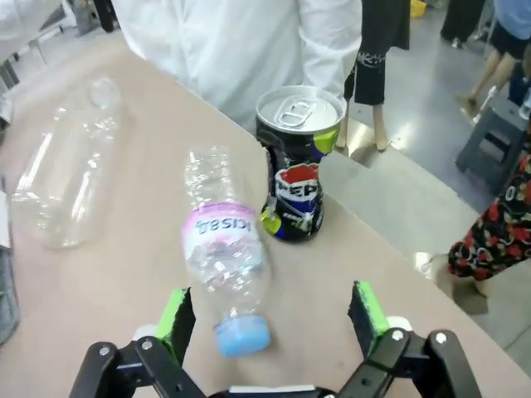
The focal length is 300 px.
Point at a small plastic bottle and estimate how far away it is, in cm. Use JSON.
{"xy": [221, 245], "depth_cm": 18.6}
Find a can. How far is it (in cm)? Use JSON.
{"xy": [299, 118], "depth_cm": 16.8}
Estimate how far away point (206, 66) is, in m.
0.426
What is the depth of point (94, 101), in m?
0.410
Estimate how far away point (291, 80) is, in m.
0.460
